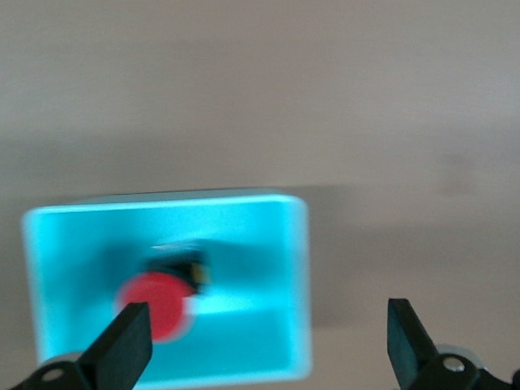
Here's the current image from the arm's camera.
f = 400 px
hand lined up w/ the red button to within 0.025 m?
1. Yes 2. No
2
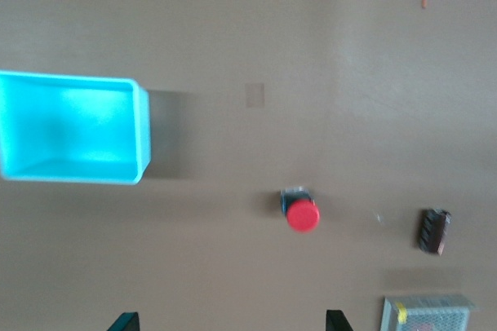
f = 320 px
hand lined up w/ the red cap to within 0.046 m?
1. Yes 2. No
2
